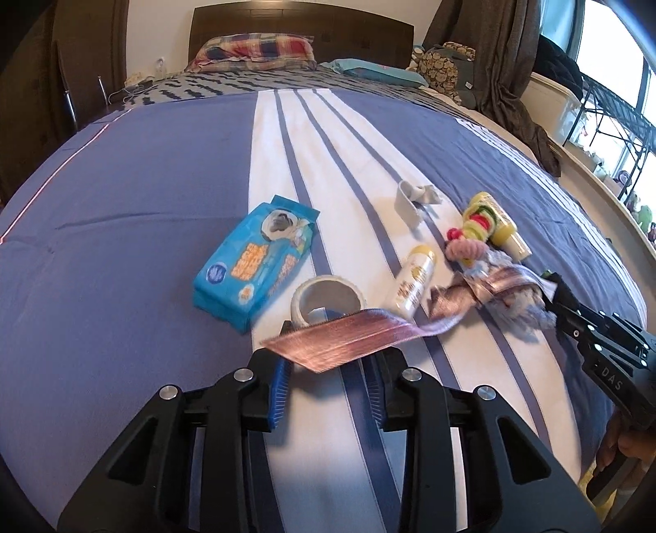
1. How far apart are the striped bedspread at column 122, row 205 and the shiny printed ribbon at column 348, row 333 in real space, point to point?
~235 millimeters.
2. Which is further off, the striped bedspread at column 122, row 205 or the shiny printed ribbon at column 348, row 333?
The striped bedspread.
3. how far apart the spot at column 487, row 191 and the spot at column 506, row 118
~1108 millimeters.
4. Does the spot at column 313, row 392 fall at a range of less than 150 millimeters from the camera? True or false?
True.
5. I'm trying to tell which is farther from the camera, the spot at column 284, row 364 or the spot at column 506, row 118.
The spot at column 506, row 118.
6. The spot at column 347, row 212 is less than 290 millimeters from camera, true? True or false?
True.
